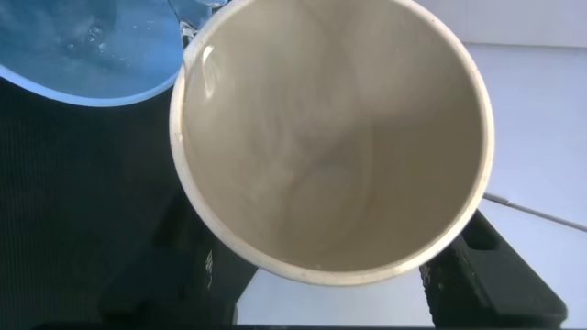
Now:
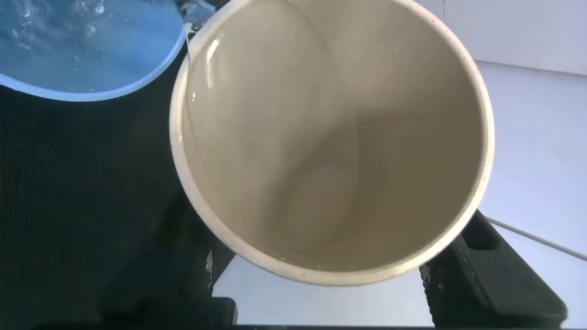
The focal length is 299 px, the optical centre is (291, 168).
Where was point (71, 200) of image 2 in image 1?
[105, 208]
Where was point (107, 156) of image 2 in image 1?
[137, 164]
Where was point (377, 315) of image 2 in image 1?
[414, 316]
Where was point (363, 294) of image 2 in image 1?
[398, 294]
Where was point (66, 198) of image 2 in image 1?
[101, 206]
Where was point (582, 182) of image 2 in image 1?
out of view
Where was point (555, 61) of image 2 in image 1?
out of view
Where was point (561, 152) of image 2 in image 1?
out of view
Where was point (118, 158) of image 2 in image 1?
[147, 166]
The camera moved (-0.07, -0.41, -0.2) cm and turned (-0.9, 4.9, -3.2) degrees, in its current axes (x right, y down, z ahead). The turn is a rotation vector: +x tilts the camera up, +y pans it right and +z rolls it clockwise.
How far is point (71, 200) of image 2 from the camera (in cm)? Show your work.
Same point in image 1: (105, 208)
Lens distortion: small
Without the rotation = (105, 208) rotated by (0.9, -4.9, 3.2) degrees = (66, 194)
Disparity in y = 194 - 200 = -6 px, too small to triangulate
Estimated depth: about 20.0 cm
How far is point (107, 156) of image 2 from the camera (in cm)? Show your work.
Same point in image 1: (137, 164)
Lens distortion: small
Without the rotation = (137, 164) rotated by (0.9, -4.9, 3.2) degrees = (104, 149)
Disparity in y = 149 - 156 = -7 px, too small to triangulate
Estimated depth: about 20.9 cm
